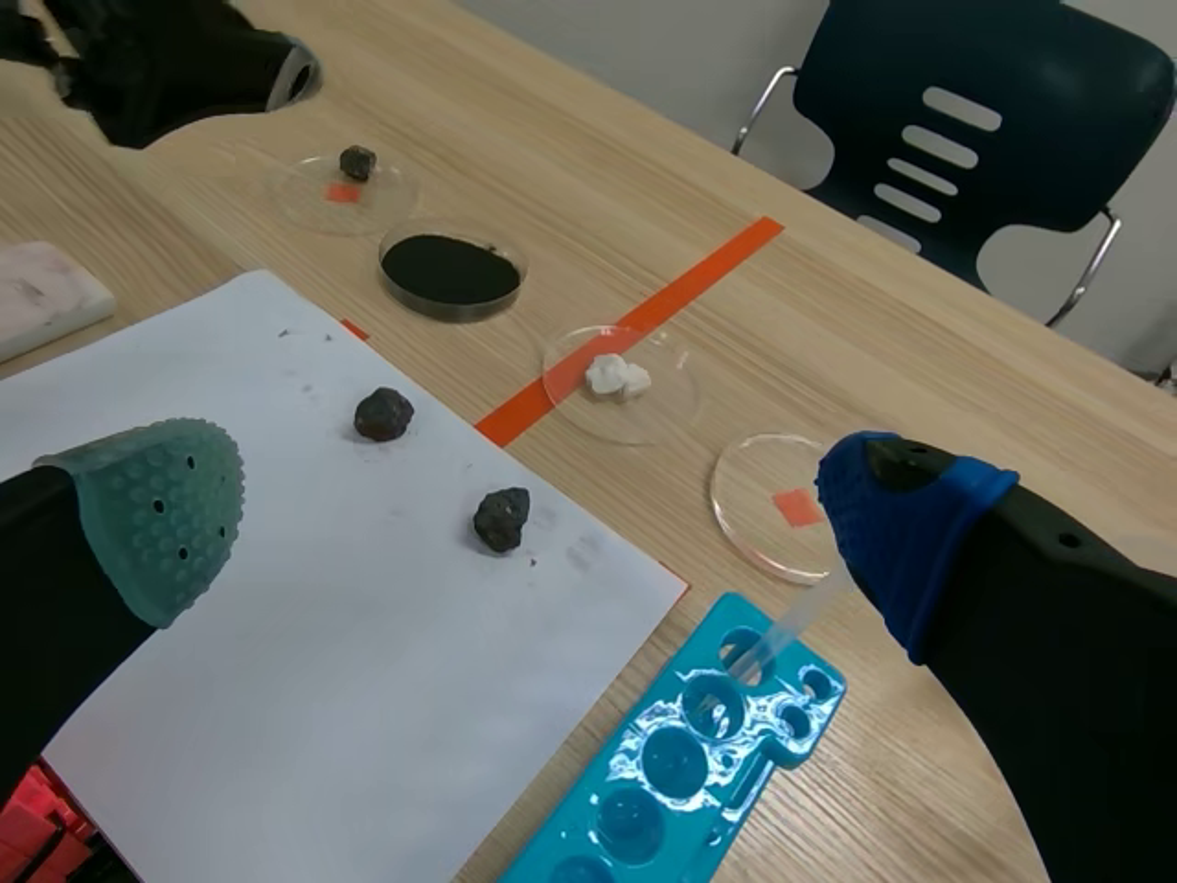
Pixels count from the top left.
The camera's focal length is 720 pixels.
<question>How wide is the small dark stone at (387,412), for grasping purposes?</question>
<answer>25 millimeters</answer>
